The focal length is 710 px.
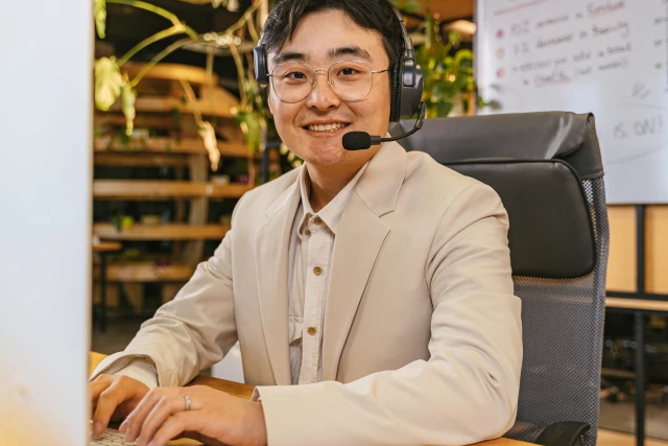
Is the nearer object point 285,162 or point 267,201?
point 267,201

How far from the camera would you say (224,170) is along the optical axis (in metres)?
7.00

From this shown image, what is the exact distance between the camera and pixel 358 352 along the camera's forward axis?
1.12 meters

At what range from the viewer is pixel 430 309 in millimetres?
1120

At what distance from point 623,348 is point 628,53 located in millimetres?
2152

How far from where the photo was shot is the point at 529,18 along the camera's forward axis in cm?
274

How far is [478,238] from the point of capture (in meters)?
1.08

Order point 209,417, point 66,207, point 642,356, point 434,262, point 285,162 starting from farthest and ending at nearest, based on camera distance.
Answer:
point 285,162 → point 642,356 → point 434,262 → point 209,417 → point 66,207

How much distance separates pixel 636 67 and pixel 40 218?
2.35m

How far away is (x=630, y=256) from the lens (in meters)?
2.51

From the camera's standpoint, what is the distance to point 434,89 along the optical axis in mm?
2814

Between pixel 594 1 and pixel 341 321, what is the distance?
1.95 metres

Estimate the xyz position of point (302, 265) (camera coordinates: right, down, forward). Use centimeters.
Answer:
(-6, 7, 124)

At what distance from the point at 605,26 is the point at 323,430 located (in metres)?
2.20

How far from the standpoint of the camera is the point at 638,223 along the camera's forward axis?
245cm

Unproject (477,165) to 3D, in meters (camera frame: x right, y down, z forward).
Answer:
(0.27, -0.11, 1.31)

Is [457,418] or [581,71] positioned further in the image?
[581,71]

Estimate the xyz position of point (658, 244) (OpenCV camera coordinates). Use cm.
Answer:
(113, 8, 243)

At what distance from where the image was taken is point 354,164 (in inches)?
49.1

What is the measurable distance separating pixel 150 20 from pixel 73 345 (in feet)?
23.3

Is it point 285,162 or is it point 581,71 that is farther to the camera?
point 285,162

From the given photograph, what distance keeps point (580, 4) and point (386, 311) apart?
6.31 ft

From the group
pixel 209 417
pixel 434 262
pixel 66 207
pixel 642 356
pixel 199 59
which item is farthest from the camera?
pixel 199 59
